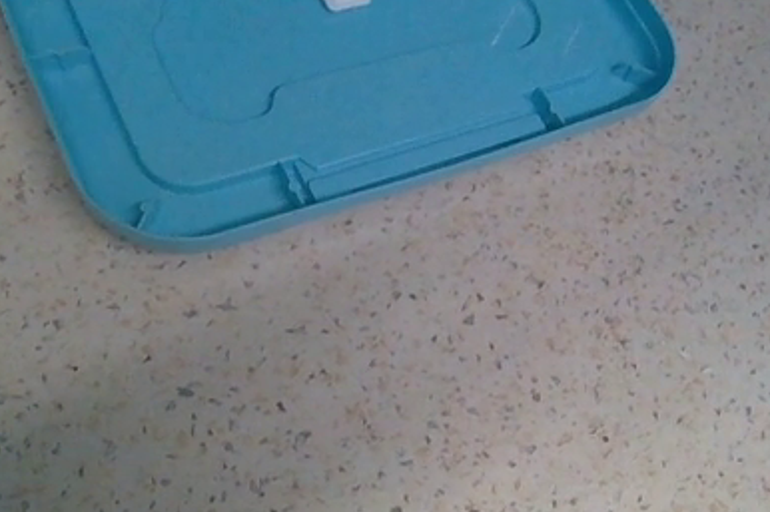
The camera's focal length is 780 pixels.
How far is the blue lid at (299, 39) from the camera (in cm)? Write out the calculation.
True span ≈ 25.5 cm
Edges: (16, 39), (669, 39)
Span in the image = 669 − 16 = 653 px
Depth = focal length × true span ÷ span in the image = 780 × 25.5 ÷ 653 = 30.5 cm
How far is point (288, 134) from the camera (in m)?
0.276
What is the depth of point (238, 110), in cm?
27.8
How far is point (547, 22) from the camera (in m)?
0.327
